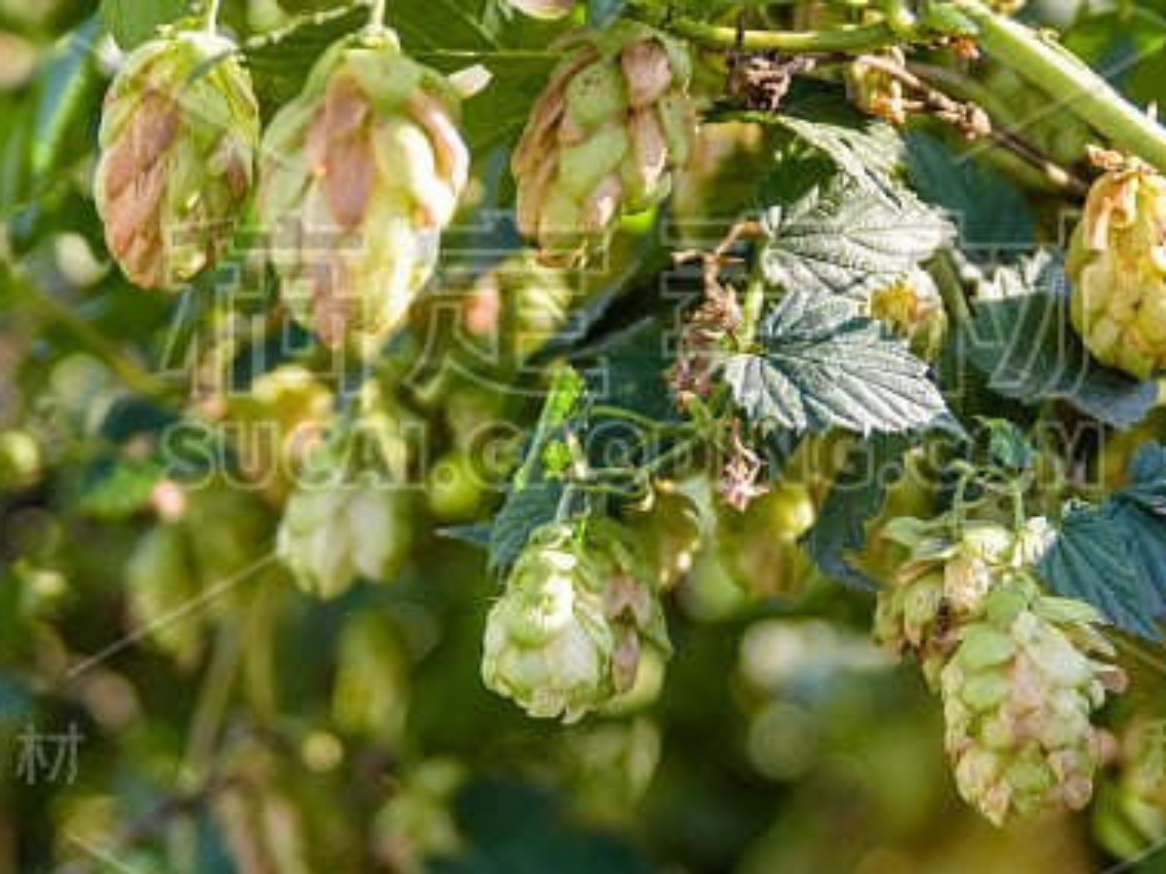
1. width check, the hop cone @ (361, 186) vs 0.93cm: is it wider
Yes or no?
Yes
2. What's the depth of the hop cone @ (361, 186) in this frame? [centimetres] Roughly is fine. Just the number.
36
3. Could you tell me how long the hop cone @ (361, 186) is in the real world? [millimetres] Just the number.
36
